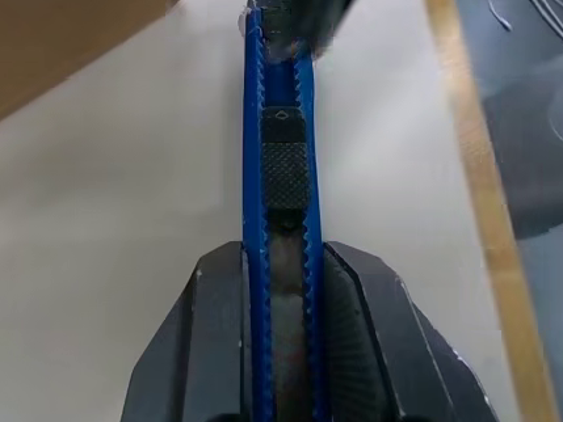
At what distance from the camera does the spot at pixel (381,270) appear? Round it. Say it as you would aloud.
Eight centimetres
What's the distance from my viewpoint to the spot at pixel (235,257)? Round it. Say it as you would aloud.
Nine centimetres
Give me the depth of the spot at pixel (180,216). Round it. Say it as you would aloud.
Ten centimetres
i need the depth for the spot at pixel (113,121)
Round it. Say it as you would aloud.
Eleven centimetres
What's the straight distance from the spot at pixel (137,49) over to the spot at pixel (180,216)? Round it. Say it as you would aloud.
Five centimetres
Checking: how far is the spot at pixel (137,49) from my camera right now? Round it. Say it as you would aloud.
Twelve centimetres
Relative to the camera, is the spot at pixel (8,135) nearer than the spot at pixel (336,262)?
No
